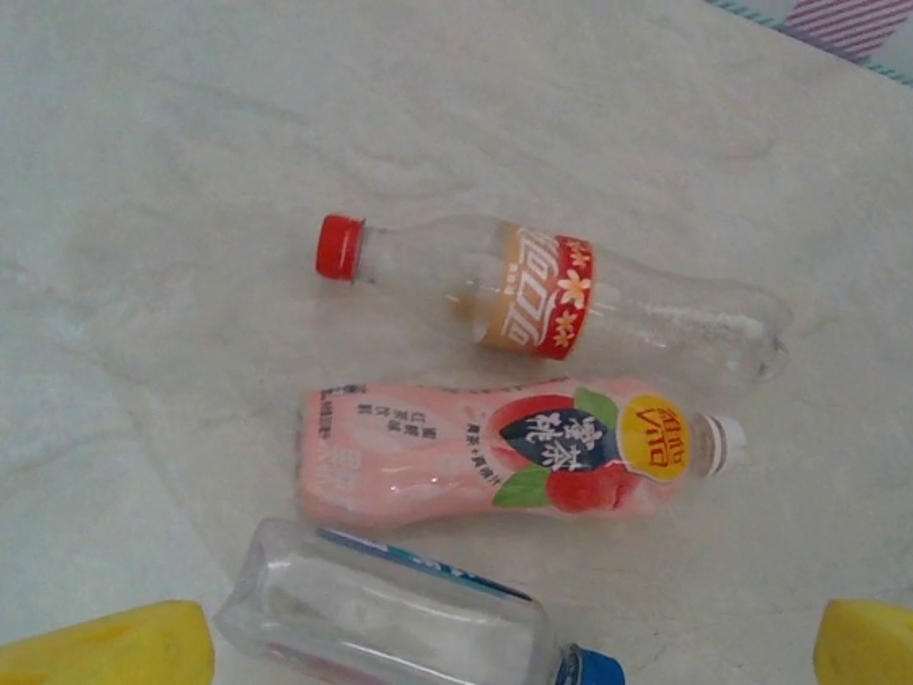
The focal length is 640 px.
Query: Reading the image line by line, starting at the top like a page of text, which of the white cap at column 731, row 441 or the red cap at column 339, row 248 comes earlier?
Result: The red cap
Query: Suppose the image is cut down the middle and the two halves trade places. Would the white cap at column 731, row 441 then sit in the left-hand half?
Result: Yes
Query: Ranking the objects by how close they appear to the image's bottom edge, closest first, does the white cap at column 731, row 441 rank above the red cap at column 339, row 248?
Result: Yes
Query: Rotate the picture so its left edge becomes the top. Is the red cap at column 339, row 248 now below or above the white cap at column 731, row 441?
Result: Above
